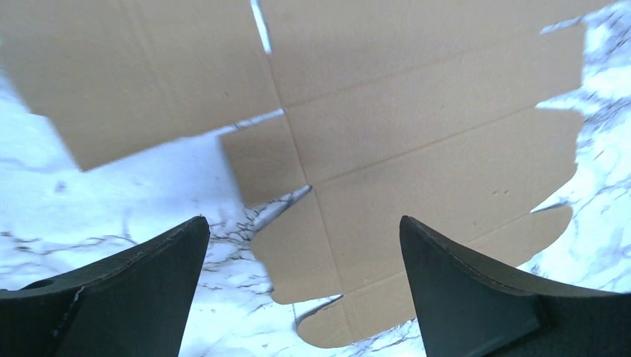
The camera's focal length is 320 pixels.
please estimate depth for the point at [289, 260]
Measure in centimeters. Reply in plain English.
Roughly 21.3 centimetres.
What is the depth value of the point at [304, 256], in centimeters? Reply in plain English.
Around 21.5 centimetres.
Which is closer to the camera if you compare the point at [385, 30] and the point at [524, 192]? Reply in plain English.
That would be the point at [385, 30].
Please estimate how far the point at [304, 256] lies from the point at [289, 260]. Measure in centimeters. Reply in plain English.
Close to 1.1 centimetres.
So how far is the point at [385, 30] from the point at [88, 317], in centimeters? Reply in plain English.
About 18.2 centimetres, straight-line.
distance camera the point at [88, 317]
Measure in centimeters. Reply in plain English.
That's 7.0 centimetres.
